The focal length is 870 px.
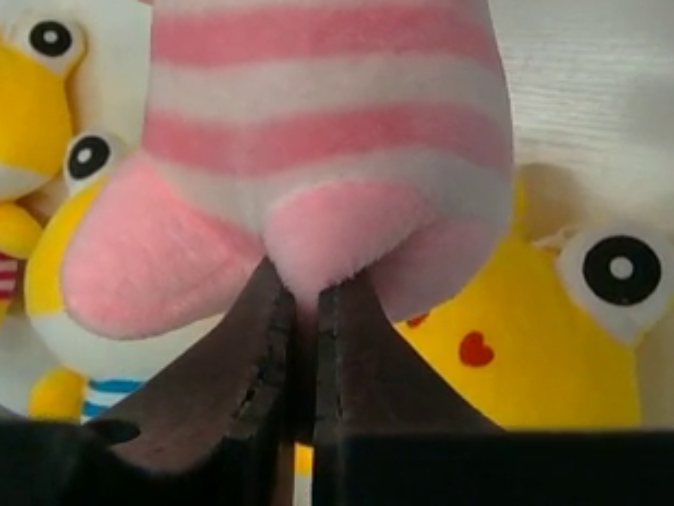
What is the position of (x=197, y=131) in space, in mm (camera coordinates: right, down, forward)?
(-24, -21, 147)

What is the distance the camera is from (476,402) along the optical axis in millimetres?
268

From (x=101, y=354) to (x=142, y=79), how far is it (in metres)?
0.165

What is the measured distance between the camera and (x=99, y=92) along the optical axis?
501 mm

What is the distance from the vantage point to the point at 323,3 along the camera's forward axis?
5.16 inches

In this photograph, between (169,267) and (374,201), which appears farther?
(169,267)

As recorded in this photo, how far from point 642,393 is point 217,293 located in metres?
0.202

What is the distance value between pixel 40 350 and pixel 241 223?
1.414 ft

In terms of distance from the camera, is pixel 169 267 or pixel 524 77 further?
pixel 524 77

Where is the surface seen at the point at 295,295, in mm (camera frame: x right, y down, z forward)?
(-6, 6, 118)

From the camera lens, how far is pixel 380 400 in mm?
83

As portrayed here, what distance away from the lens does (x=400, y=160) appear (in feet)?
0.437

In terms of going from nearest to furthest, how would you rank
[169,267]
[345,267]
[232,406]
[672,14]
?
[232,406]
[345,267]
[169,267]
[672,14]

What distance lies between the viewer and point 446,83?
0.445 ft

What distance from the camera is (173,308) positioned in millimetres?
167

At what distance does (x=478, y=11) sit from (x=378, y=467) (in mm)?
120

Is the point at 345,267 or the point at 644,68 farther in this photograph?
the point at 644,68

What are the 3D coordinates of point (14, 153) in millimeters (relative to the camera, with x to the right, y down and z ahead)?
(-179, -55, 477)

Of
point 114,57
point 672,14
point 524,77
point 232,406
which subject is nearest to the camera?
point 232,406

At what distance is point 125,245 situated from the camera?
16.6cm

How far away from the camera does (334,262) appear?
0.127m
